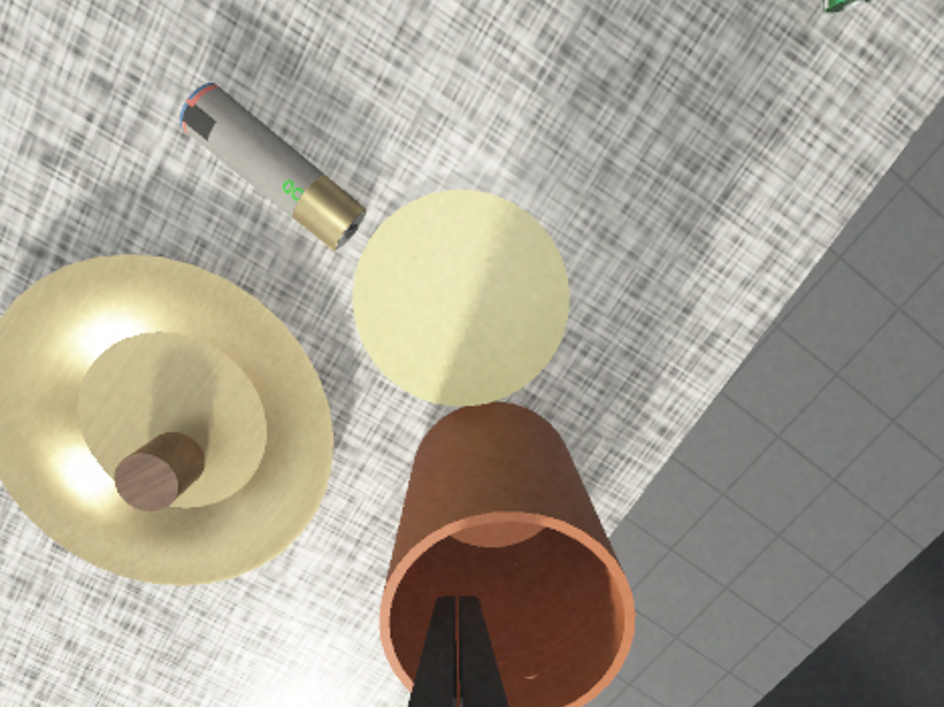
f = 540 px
Aiming the tool tip at the battery at x=271, y=164 without moving forward requires 67 mm to the left and 132 mm up.
In its own frame, the gripper should go toward the coaster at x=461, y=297 by 2 mm to the right and 82 mm up.
Right now, the cylinder is 138 mm from the gripper tips.
For the jaws to reach the plate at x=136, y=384, they need to travel 140 mm to the left, 44 mm up and 88 mm forward.
The left/right displacement of the mug relative to the tool tip is 24 mm to the right.
From the fingertips, the distance to pixel x=785, y=235 comes to 194 mm.
